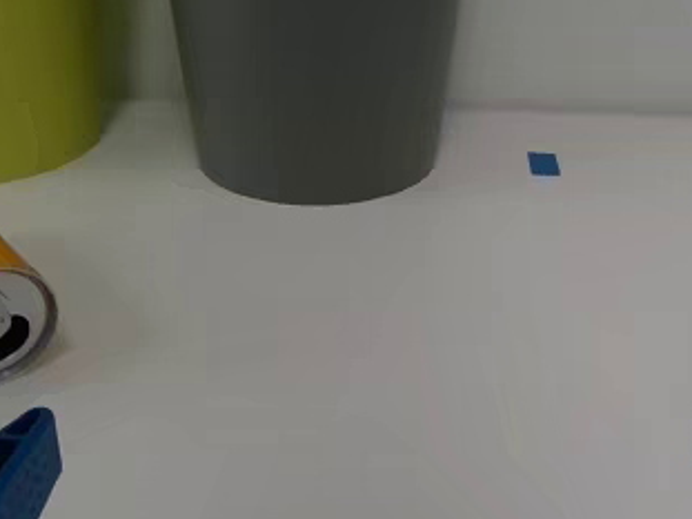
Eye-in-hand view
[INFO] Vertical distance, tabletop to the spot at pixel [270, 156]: 2.9 cm
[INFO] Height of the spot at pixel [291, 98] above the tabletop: 6.7 cm
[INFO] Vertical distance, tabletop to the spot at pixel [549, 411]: 0.0 cm
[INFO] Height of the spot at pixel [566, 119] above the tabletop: 0.0 cm
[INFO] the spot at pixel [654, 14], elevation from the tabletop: 7.7 cm
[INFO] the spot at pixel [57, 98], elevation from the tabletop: 4.5 cm
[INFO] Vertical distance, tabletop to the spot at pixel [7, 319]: 2.5 cm
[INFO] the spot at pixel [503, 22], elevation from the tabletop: 6.6 cm
